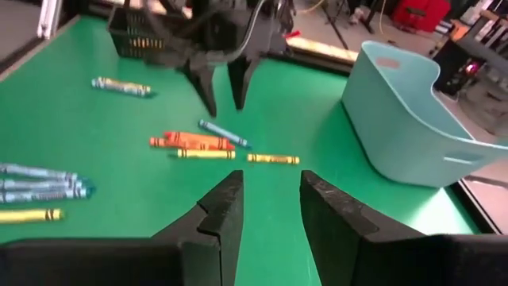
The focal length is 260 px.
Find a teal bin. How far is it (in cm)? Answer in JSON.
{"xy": [424, 151], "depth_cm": 34.8}
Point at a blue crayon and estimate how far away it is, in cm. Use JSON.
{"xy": [205, 125], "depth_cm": 38.9}
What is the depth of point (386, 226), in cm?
6.3
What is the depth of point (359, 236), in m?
0.06
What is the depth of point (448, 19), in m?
4.42
